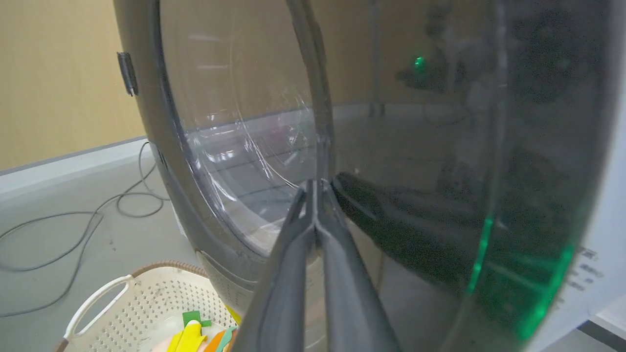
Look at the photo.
The spot at <92, 83> appears at a camera distance of 78 cm.
Of the two, the spot at <110, 101> and the spot at <177, 255>, the one nearest the camera is the spot at <177, 255>.
From the look of it, the spot at <45, 161> is 78 cm from the camera.
The camera is separated from the spot at <111, 236> by 66 cm.
The camera sees the spot at <84, 179> at a depth of 84 cm.
